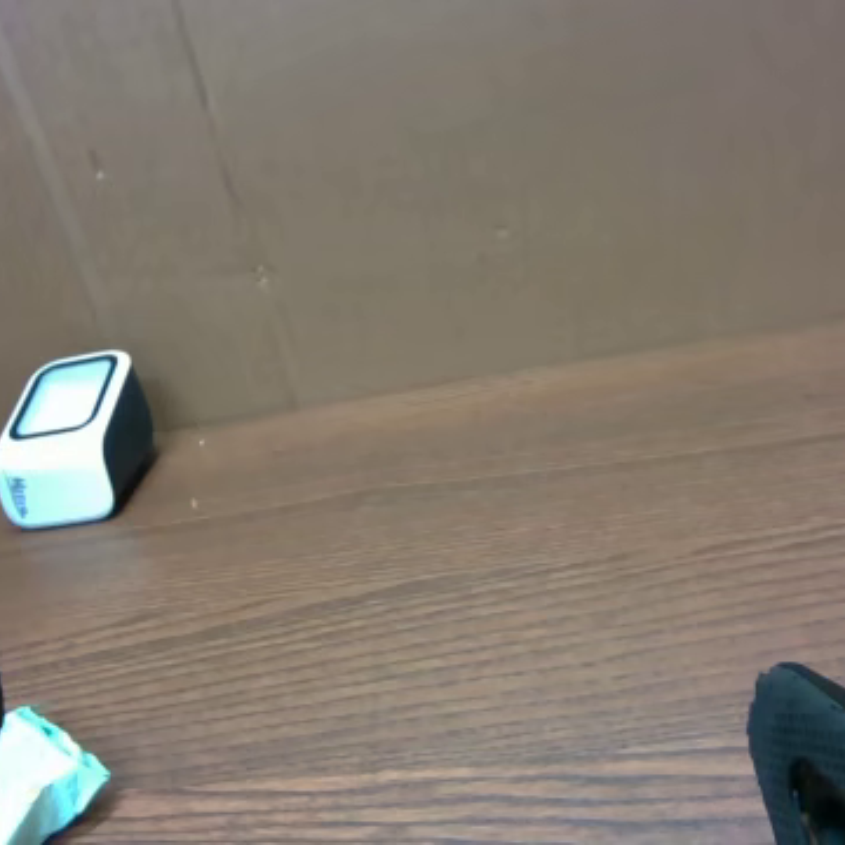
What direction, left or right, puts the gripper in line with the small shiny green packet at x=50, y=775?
left
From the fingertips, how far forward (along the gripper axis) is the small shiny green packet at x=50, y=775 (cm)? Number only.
14.4
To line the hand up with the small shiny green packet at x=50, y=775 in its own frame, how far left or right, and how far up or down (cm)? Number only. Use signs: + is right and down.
[-13.7, 18.5]
